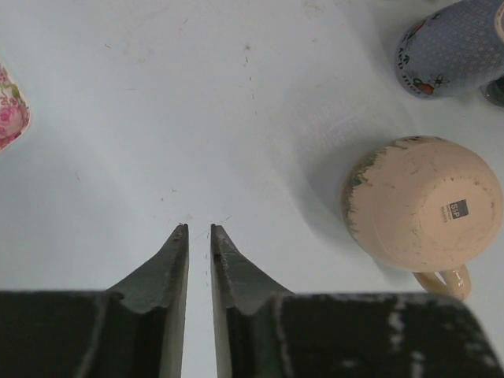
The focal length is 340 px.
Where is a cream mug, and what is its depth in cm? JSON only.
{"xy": [422, 192], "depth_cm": 21.7}
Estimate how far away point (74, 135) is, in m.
0.298
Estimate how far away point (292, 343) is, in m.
0.031
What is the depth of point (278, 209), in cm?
30.6
